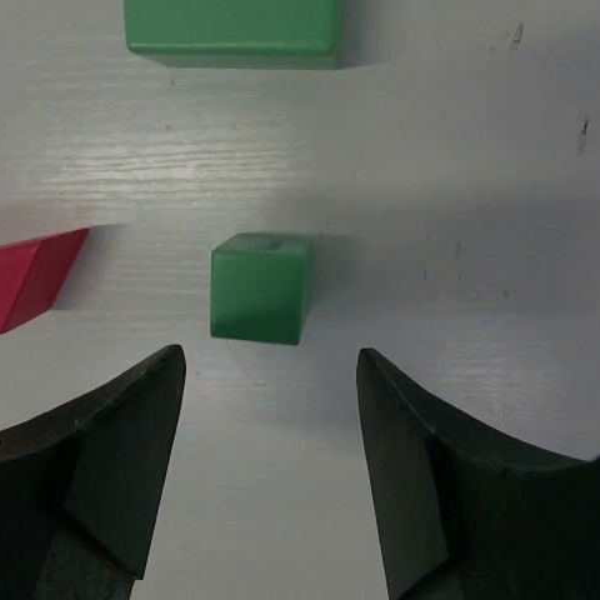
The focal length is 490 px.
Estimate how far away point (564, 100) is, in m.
0.150
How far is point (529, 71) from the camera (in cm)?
14.9
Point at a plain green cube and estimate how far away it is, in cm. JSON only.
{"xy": [260, 294], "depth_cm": 14.9}
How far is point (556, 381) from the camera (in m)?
0.177
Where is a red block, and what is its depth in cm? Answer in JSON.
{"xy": [3, 286], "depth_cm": 16.4}
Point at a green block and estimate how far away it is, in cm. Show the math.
Pixel: (239, 34)
Endpoints: (126, 34), (339, 34)
Size in pixels = 339 - 126 = 213 px
Actual size: about 5.8 cm
Distance from the camera = focal length * actual size / size in pixels = 490 * 5.8 / 213 = 13.3 cm
